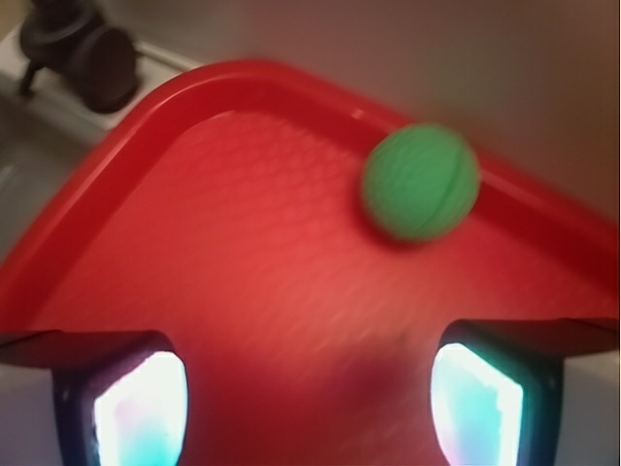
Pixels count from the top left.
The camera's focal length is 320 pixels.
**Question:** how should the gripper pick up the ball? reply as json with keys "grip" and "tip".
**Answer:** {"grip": "gentle, one finger on each side", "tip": "center it between the fingers so it doesn't roll away"}

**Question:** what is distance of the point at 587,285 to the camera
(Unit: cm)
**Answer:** 12.7cm.

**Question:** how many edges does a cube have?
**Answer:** a cube has 12 edges.

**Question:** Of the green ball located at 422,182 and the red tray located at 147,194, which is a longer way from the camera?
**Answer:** The red tray.

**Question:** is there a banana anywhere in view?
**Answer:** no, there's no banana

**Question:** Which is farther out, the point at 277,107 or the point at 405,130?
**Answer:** The point at 277,107.

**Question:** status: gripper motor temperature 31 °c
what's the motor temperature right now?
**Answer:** the gripper motor is at 31 °c.

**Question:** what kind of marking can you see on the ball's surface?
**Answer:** it has a dark curved seam line running along one side.

